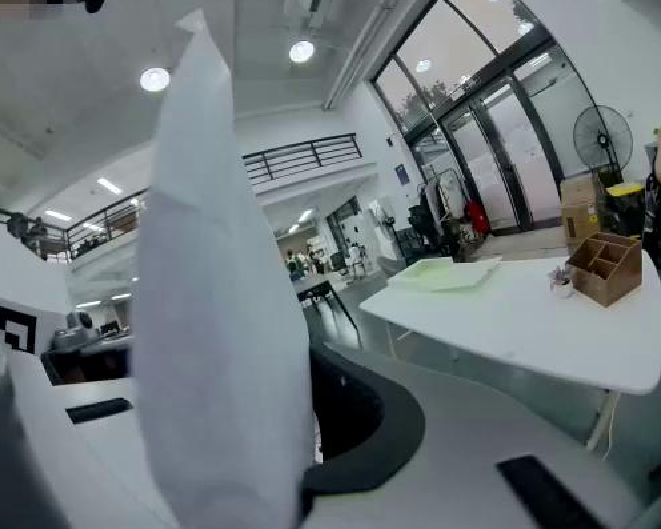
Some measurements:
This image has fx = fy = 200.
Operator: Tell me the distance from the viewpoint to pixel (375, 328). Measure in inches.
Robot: The camera is 95.0 in from pixel (375, 328).
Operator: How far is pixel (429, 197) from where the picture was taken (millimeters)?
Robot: Depth: 3601 mm.
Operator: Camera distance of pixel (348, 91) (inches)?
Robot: It's roughly 167.8 in from the lens.
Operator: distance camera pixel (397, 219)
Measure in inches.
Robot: Its depth is about 195.4 in.
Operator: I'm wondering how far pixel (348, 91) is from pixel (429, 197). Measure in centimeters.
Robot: 360.2 cm or so.
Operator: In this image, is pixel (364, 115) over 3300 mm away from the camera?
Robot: yep
